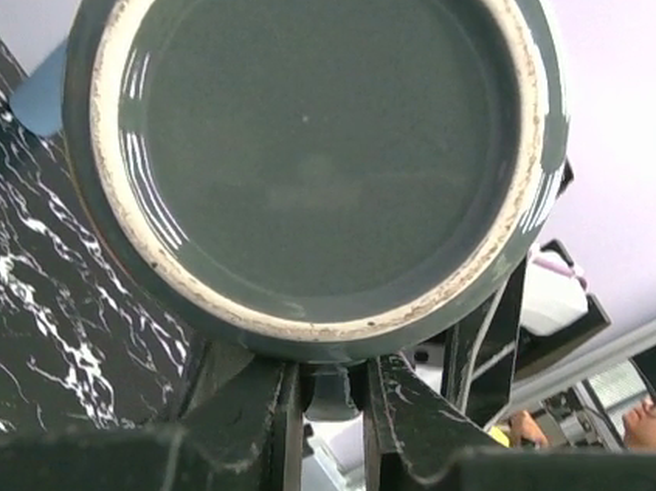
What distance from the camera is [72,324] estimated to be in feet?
1.983

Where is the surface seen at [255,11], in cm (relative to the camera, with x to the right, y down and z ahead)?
(-1.1, -3.7, 9.5)

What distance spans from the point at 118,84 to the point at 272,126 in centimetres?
2.5

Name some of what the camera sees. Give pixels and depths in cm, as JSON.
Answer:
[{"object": "handle", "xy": [329, 394], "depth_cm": 12.4}]

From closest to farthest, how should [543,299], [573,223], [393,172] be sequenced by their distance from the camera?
[393,172], [543,299], [573,223]

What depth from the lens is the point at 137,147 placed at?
0.099 metres

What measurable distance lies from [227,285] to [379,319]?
0.026 m

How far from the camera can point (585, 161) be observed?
0.796 metres

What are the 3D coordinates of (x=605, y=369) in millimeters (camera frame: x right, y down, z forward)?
(395, 177, 843)

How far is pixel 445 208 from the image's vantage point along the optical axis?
0.334ft

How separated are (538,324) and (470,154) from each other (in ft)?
1.468

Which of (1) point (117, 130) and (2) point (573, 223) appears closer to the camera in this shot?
(1) point (117, 130)

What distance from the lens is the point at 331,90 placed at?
9.7 cm

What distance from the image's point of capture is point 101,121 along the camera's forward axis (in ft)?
0.314

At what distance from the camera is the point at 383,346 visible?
0.345 ft

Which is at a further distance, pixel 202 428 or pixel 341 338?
pixel 341 338

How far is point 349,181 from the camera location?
101 millimetres

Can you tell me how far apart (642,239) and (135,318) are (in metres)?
0.671
